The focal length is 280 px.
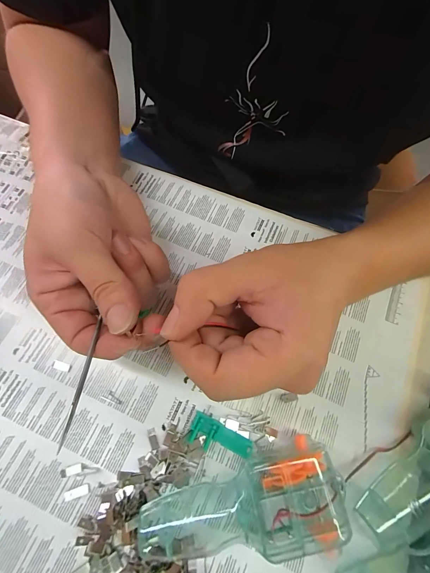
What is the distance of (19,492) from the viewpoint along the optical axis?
18.5cm

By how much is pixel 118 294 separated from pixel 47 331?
112 mm

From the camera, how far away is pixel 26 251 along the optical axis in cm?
16.8

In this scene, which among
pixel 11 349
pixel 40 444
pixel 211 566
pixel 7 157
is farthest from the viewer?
pixel 7 157

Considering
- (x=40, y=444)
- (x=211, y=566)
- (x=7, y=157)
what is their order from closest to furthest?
(x=211, y=566) < (x=40, y=444) < (x=7, y=157)

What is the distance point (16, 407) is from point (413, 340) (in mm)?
310

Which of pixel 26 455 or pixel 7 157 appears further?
pixel 7 157

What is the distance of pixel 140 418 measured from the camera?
0.204m

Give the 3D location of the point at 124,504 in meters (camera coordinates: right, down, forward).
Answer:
(-0.060, 0.143, 0.184)

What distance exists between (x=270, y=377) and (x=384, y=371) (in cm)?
14.4

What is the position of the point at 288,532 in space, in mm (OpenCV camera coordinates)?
(42, 143, 163)

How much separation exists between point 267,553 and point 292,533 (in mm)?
18

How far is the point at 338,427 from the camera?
0.204m

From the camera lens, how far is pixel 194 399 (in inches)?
8.23

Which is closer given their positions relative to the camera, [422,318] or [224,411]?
[224,411]

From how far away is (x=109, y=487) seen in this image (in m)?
0.188

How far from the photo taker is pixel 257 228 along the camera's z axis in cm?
26.2

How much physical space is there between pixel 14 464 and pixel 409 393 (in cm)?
28.7

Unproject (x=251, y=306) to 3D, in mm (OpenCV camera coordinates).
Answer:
(19, 11, 149)

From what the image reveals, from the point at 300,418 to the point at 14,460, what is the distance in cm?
20.1

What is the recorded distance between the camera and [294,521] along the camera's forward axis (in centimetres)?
16.5

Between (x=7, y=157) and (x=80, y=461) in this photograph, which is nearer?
(x=80, y=461)
